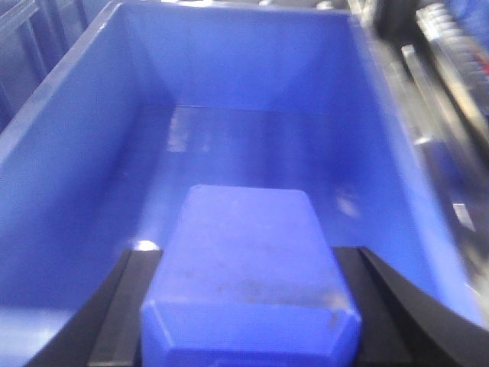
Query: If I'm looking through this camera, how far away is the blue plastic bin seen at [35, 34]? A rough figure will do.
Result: 22 in
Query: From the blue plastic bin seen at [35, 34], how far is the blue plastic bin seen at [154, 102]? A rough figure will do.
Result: 8 in
